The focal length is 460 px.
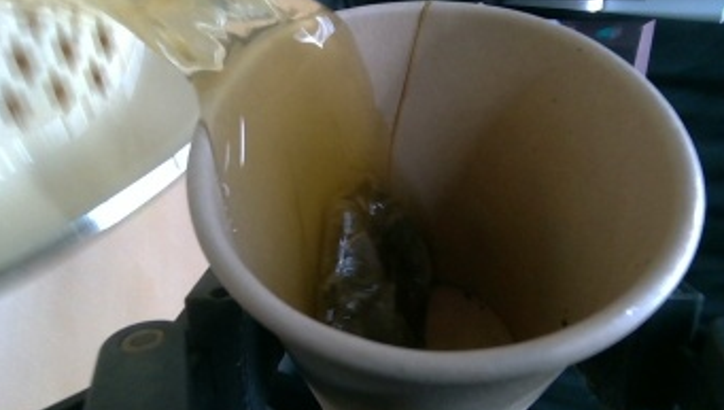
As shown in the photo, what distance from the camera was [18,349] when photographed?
0.228 meters

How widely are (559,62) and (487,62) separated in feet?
0.047

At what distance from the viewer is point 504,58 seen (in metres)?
0.091

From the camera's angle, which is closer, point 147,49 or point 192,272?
point 147,49

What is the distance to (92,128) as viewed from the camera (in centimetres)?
24.9

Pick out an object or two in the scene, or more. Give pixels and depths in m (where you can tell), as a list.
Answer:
- paper cup (521,171)
- strainer (13,75): 0.210 m

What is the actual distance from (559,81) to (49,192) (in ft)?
0.792

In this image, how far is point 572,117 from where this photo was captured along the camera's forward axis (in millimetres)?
85

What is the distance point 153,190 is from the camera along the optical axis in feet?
0.970

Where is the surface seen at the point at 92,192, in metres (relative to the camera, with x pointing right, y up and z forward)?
(-0.146, 0.007, 0.255)

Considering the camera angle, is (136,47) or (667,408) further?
(136,47)

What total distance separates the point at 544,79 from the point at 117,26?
249mm

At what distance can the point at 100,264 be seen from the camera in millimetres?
266

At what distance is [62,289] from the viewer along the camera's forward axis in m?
0.245

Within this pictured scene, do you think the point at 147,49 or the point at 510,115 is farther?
the point at 147,49

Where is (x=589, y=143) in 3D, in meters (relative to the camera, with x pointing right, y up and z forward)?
(0.042, 0.011, 0.083)

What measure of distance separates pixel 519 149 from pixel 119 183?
0.245 metres

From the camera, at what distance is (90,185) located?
0.253 meters
